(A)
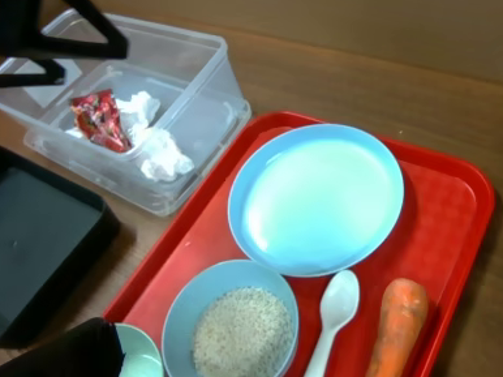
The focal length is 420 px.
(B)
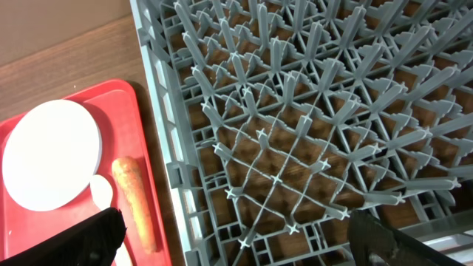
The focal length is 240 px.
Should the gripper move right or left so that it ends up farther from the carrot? right
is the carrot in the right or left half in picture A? right
